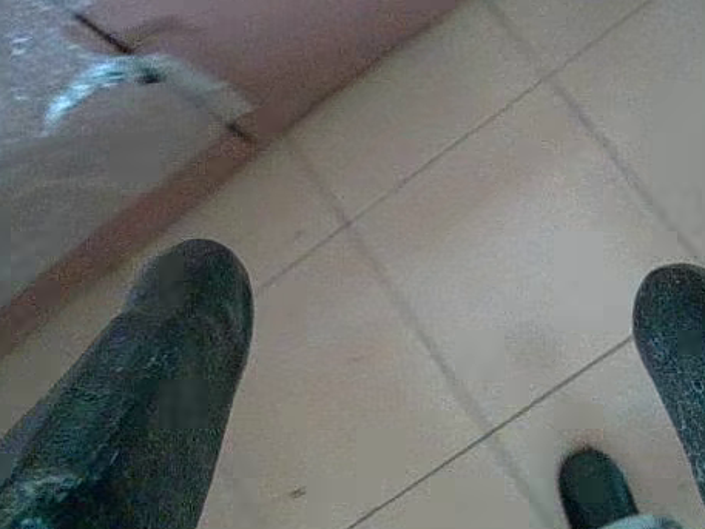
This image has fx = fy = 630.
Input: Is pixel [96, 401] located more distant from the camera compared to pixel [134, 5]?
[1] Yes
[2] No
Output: [2] No
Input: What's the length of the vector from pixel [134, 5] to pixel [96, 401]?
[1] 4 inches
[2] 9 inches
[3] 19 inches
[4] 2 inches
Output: [3] 19 inches
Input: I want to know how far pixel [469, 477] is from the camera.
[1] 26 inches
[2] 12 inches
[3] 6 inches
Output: [1] 26 inches
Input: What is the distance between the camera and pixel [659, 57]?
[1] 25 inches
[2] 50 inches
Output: [1] 25 inches
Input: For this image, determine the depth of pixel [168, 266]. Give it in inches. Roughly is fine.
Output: 4 inches
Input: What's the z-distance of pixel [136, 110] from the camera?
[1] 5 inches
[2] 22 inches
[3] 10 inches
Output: [2] 22 inches
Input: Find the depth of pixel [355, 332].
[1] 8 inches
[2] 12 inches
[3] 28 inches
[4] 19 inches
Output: [3] 28 inches
